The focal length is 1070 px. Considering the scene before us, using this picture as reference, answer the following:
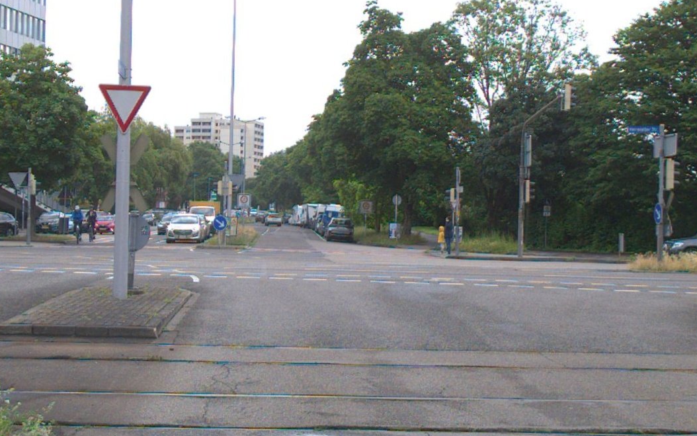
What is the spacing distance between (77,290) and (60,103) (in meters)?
33.0

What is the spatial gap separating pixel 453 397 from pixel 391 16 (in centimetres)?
5940

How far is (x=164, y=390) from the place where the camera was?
9.40 meters

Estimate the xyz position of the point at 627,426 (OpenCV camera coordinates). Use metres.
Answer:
(2.15, 1.53, 8.46)

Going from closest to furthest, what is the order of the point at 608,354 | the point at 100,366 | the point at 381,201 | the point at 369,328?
1. the point at 100,366
2. the point at 608,354
3. the point at 369,328
4. the point at 381,201

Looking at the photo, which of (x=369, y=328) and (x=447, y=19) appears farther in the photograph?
(x=447, y=19)

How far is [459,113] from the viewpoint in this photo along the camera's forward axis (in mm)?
66174

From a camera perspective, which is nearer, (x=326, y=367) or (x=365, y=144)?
(x=326, y=367)

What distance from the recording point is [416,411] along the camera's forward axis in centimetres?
878

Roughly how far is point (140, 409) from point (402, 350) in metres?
5.01

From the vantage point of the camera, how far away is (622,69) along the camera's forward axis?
2298 inches

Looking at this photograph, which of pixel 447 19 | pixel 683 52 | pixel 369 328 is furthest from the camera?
pixel 447 19

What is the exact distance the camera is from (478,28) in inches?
2877

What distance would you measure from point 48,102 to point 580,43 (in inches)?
1379

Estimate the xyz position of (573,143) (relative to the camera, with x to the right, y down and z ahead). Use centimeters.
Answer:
(1226, -388, 5952)

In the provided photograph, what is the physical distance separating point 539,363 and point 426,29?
188 ft

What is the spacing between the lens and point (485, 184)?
234 feet

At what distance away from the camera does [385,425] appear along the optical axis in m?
8.10

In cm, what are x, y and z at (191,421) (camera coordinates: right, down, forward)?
(-120, 148, 812)

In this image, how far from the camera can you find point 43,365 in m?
10.6

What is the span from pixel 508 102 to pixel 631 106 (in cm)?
1017

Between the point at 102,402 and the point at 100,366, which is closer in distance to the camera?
the point at 102,402

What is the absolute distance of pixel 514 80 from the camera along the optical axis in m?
65.6
